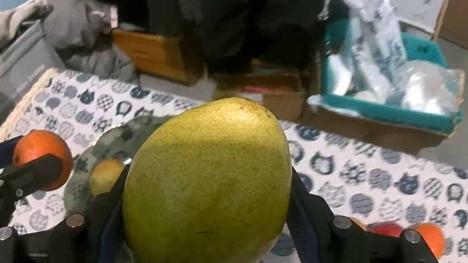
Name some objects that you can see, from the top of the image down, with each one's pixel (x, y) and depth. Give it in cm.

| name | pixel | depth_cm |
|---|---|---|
| teal plastic basin | [416, 48] | 53.0 |
| cardboard box | [284, 95] | 72.1 |
| yellow fruit | [104, 174] | 32.5 |
| red apple | [391, 229] | 22.7 |

